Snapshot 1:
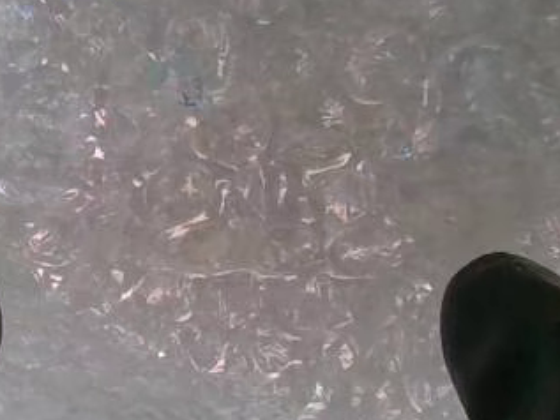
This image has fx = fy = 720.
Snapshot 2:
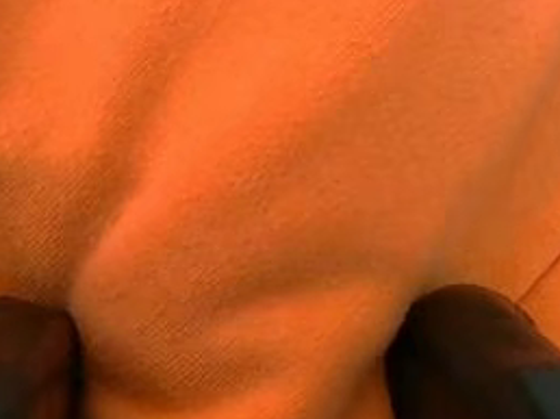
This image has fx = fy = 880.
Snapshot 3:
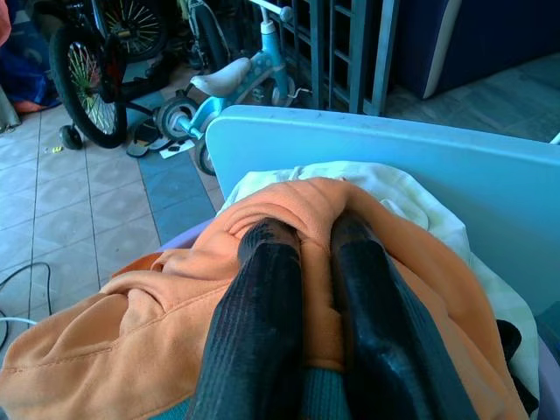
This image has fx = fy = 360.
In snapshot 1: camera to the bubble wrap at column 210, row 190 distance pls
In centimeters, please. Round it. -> About 12 cm.
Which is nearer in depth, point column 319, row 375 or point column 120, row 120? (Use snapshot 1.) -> Point column 120, row 120 sits closer.
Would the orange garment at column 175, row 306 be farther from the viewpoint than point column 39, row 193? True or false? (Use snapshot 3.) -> False
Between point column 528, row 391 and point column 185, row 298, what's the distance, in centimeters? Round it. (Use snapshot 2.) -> About 3 cm.
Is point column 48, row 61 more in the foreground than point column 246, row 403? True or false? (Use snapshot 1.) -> True
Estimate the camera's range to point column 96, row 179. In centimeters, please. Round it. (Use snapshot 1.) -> Point column 96, row 179 sits about 12 cm away.
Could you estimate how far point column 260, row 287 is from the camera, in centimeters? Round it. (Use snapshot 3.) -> Somewhere near 6 cm.
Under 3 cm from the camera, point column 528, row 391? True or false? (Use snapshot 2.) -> False
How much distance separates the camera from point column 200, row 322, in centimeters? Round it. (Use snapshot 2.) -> Looks like 8 cm.
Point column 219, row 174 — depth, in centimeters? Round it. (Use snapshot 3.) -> Close to 38 cm.
